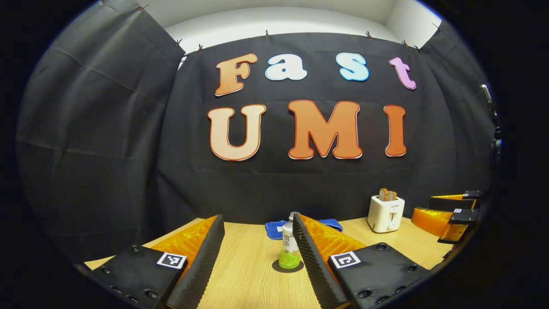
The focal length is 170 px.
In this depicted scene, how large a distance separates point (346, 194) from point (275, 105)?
49.7 cm

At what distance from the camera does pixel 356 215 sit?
23.43 inches

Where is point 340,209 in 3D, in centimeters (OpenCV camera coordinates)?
(27.8, 25.7, 60.3)

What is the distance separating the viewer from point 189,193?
25.22 inches

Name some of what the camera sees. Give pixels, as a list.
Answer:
- dark round coaster (278, 268)

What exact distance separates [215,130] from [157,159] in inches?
14.67

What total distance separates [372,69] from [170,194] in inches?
47.91

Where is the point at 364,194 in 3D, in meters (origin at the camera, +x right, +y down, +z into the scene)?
(0.381, 0.192, 0.592)

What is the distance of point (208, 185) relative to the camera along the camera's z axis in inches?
25.00

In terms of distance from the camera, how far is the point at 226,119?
0.634 m

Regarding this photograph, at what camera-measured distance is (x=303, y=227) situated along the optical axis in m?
0.116

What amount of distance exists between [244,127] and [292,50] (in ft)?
1.610

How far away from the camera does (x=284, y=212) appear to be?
2.015 ft

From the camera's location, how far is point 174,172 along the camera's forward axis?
65.2 centimetres

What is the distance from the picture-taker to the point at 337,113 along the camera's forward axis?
0.597 m
